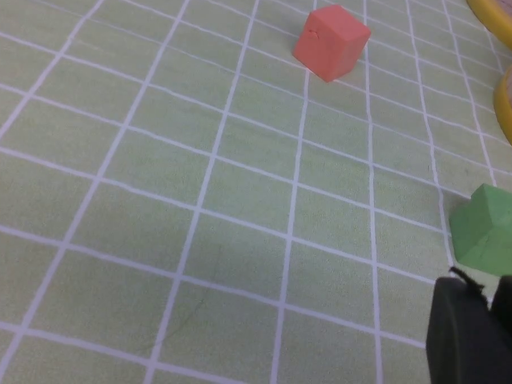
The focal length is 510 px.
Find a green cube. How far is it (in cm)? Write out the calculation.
Location: (497, 229)
Endpoints: (484, 272), (511, 193)
Size in the image = √((511 - 484)² + (272 - 193)²) = 83 px
Actual size ≈ 4.8 cm
Depth = focal length × actual size / size in the image = 510 × 4.8 / 83 = 29.5 cm
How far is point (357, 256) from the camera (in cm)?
26.6
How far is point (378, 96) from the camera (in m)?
0.379
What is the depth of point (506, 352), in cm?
8.7
